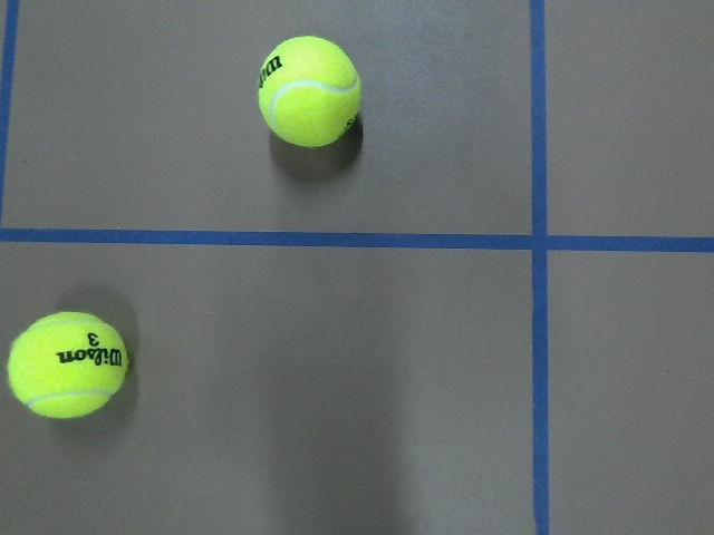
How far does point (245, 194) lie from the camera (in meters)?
0.377

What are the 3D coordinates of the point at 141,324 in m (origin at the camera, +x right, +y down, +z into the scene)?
(-0.159, 0.044, 0.378)

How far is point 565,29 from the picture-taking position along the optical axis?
0.364m

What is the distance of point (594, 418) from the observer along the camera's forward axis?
344 millimetres

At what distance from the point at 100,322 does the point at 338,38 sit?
0.262 meters

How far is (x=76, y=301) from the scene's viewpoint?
38.3cm

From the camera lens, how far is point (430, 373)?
1.170 ft

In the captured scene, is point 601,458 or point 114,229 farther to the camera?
point 114,229

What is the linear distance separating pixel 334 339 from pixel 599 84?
258 millimetres

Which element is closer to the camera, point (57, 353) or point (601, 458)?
point (57, 353)

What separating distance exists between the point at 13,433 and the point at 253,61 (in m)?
0.329

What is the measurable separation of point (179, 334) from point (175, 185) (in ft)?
0.362

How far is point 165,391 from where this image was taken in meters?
0.373

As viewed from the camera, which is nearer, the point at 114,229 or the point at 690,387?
the point at 690,387

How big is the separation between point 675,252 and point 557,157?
101mm

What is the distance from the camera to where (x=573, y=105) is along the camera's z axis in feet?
1.180

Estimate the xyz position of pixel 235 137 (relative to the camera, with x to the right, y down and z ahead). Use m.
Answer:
(-0.090, -0.095, 0.381)

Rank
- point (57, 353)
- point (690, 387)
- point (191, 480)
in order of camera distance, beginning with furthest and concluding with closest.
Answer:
point (191, 480) → point (690, 387) → point (57, 353)

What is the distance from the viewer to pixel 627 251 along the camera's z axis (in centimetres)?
35.0

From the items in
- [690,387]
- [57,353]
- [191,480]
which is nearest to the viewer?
[57,353]

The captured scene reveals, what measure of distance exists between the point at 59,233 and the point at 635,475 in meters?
0.443

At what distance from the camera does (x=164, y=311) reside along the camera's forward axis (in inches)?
14.83

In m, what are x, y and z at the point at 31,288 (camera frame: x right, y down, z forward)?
(-0.246, 0.017, 0.387)
